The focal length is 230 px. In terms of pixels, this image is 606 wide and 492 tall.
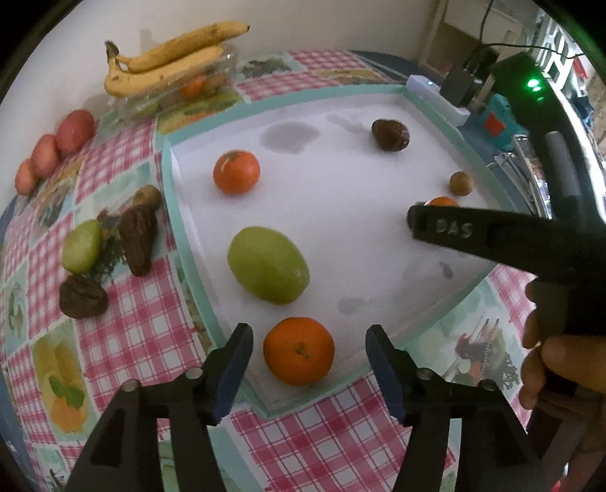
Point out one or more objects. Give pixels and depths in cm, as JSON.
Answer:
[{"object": "green fruit", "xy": [267, 265], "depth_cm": 11.9}, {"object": "orange", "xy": [299, 350], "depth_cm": 11.0}, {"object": "dark brown fruit", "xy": [390, 134], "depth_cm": 18.1}]

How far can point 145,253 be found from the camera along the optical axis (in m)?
0.139

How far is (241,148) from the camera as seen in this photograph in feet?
0.620

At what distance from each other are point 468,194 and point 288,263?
0.193 meters

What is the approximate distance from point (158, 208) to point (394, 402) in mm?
212

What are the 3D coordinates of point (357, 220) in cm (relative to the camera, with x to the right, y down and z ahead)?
(3.9, -3.5, 17.3)

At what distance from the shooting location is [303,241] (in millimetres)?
164

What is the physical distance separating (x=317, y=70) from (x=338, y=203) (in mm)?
288

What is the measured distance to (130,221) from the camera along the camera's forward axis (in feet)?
0.437

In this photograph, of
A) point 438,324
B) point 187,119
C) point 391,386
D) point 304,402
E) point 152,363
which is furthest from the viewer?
point 187,119

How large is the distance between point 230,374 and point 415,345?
12.7 cm

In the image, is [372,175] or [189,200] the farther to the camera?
[372,175]

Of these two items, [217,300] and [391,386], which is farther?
[217,300]

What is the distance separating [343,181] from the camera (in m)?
0.184

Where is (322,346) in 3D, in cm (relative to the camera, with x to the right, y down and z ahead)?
(0.8, 4.1, 11.4)

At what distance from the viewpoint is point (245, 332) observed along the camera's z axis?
103 millimetres

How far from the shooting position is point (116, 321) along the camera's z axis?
0.134 m

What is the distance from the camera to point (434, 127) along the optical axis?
21.6 centimetres
